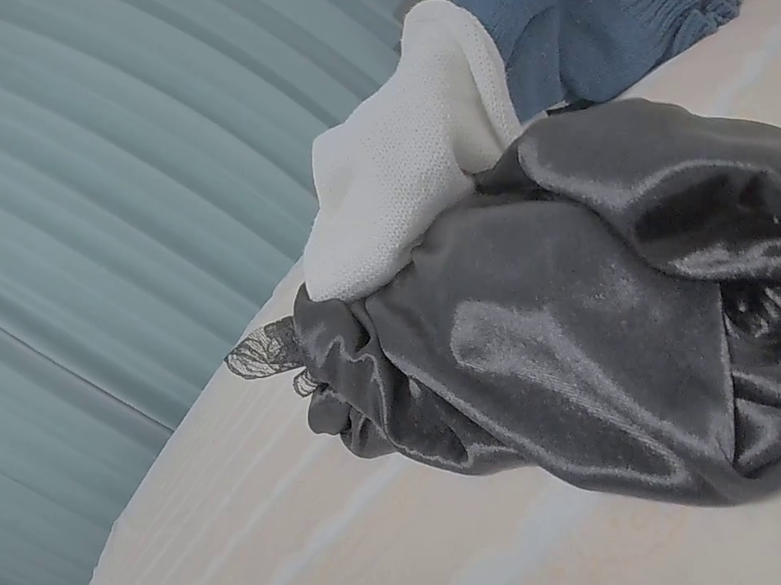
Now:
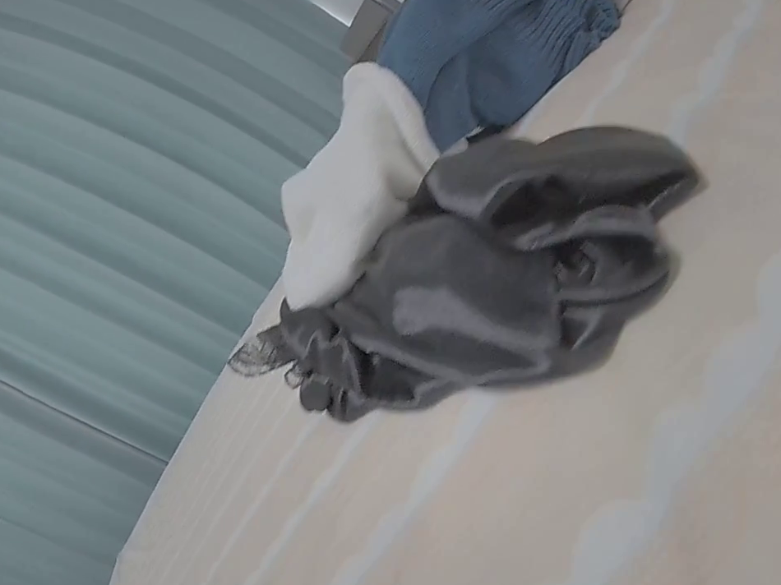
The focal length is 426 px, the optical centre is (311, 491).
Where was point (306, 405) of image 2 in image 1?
[314, 423]
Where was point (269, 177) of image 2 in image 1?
[305, 143]
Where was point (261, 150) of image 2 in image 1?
[301, 115]
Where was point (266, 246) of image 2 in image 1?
[298, 217]
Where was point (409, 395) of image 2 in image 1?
[458, 453]
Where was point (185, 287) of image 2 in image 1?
[208, 251]
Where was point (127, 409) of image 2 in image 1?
[137, 373]
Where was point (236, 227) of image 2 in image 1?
[267, 193]
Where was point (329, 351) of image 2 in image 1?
[352, 365]
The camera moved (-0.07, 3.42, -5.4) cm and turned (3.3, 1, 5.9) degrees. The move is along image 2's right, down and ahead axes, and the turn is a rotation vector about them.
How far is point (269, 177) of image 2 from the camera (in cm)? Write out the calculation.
In image 1: (305, 143)
Lens distortion: too large to triangulate
Estimated depth: about 120.2 cm
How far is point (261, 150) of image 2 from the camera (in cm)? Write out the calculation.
In image 1: (301, 115)
Lens distortion: too large to triangulate
Estimated depth: about 115.1 cm
